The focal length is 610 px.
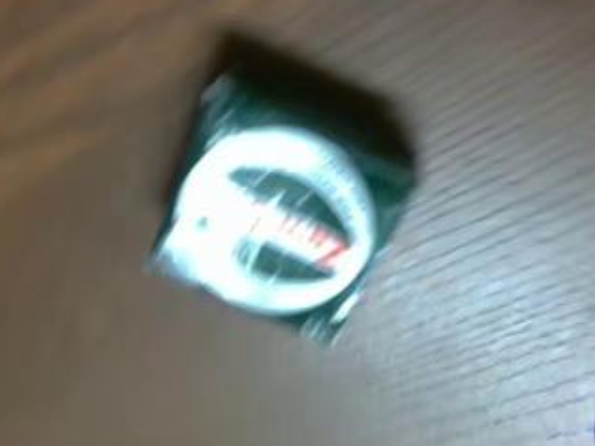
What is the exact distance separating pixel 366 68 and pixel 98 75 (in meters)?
0.083

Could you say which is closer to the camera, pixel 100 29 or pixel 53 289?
pixel 100 29

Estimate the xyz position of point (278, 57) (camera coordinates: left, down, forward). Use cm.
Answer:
(0.6, -4.9, 17.8)

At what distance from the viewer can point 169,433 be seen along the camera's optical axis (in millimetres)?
244

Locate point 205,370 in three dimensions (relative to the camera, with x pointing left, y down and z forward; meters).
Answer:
(0.035, 0.056, 0.228)

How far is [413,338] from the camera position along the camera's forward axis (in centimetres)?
21.0

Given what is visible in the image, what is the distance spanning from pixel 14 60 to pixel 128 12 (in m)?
0.043

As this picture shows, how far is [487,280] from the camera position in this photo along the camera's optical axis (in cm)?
19.7

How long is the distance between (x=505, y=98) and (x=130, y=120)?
11.4cm

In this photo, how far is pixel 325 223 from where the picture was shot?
0.170m

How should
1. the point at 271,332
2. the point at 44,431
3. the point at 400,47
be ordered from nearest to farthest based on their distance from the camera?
1. the point at 400,47
2. the point at 271,332
3. the point at 44,431

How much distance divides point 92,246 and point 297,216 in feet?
0.279

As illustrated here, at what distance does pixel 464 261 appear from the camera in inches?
7.71

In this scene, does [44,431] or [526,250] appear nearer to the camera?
[526,250]

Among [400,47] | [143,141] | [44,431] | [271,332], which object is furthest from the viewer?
[44,431]

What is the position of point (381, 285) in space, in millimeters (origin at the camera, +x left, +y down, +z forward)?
(-28, 21, 203)

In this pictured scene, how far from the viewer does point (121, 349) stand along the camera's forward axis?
0.230m

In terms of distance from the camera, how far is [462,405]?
21.8 cm

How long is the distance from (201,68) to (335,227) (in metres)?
0.063

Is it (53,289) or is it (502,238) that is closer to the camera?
(502,238)

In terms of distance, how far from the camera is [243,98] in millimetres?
164

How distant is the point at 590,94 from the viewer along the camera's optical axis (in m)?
0.171

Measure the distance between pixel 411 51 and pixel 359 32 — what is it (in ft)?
0.051
